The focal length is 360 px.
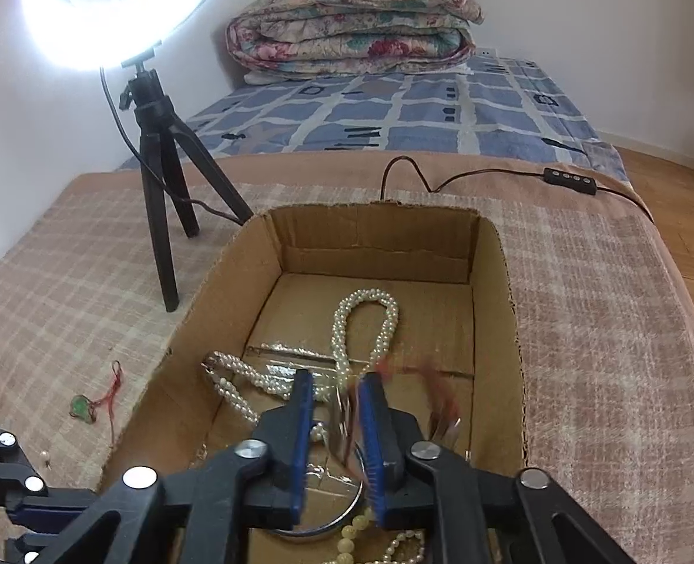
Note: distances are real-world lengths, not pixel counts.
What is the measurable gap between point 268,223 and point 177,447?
0.170 meters

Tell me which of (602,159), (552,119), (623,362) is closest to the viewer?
(623,362)

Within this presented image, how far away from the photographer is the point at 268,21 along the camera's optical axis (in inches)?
33.04

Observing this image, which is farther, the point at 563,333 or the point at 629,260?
the point at 629,260

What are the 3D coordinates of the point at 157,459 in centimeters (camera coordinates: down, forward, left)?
(9.4, 15.5, 9.9)

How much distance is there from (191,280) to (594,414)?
1.123 ft

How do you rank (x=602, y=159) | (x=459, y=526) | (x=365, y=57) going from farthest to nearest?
(x=365, y=57), (x=602, y=159), (x=459, y=526)

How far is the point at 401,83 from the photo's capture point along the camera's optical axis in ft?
2.623

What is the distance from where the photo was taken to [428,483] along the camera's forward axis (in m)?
0.070

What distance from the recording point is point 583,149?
1.522 feet

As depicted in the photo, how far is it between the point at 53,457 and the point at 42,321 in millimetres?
187

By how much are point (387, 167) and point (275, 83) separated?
31.37 inches

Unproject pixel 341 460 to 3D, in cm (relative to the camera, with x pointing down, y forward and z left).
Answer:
(9.7, 17.9, 0.2)

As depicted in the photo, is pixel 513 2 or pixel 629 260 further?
pixel 513 2

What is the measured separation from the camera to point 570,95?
1.127 metres

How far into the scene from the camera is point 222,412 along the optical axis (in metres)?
0.209

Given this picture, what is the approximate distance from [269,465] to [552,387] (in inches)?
7.58

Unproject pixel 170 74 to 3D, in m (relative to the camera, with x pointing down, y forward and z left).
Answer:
(-0.565, 0.780, 0.472)

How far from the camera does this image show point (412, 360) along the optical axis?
0.720ft

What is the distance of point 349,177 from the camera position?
415 millimetres

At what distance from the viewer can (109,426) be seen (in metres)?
0.208

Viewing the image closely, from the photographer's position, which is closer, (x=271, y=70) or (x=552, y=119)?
(x=552, y=119)

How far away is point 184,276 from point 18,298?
0.951ft
